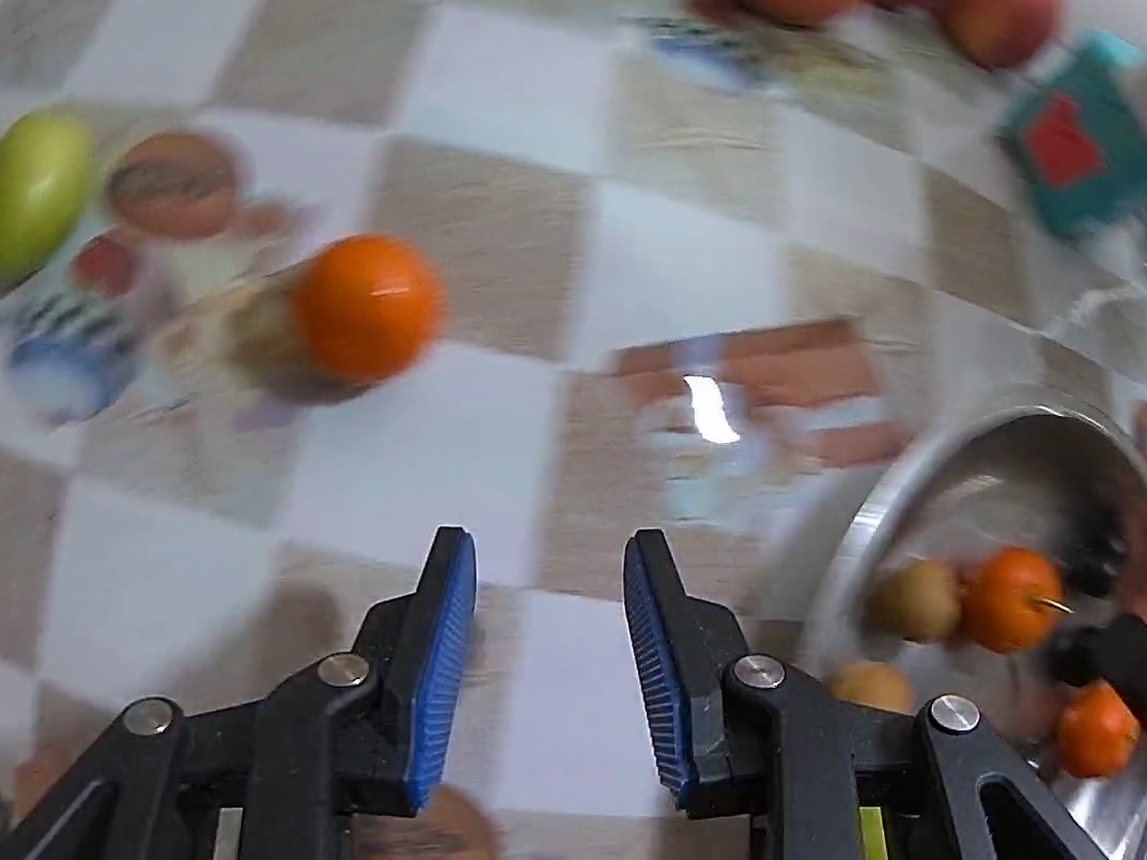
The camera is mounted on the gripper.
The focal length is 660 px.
the orange seen at x=368, y=303 breadth - 3.6 cm.
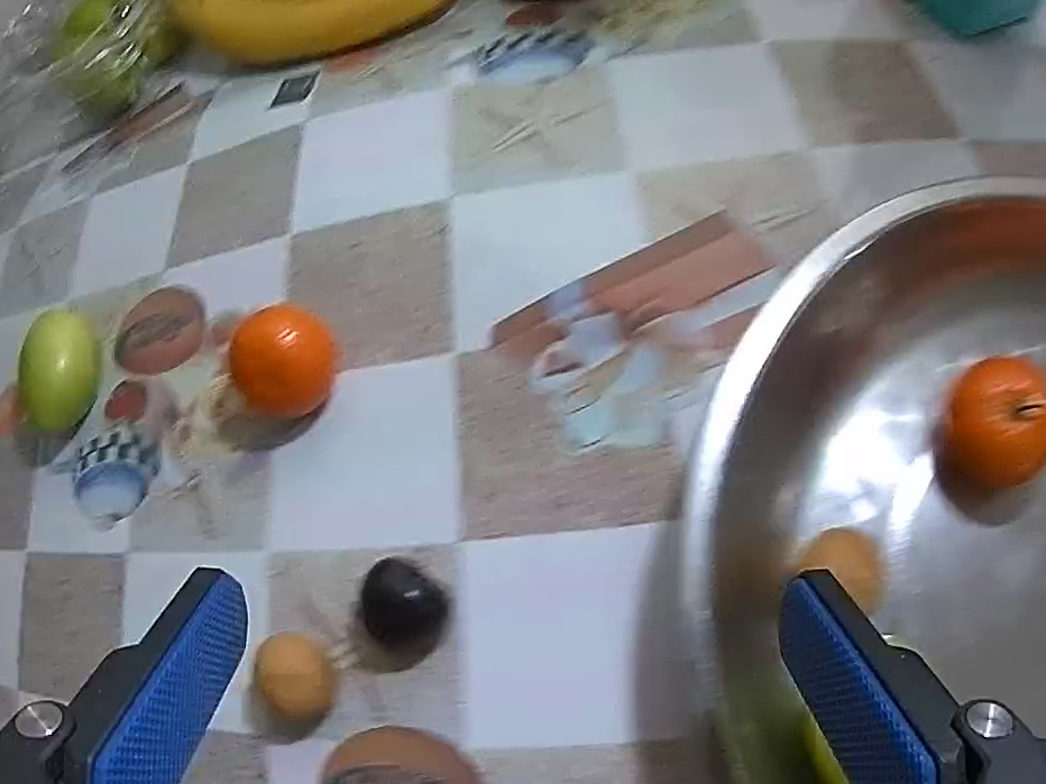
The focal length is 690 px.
the dark cherry seen at x=401, y=598 breadth - 2.6 cm.
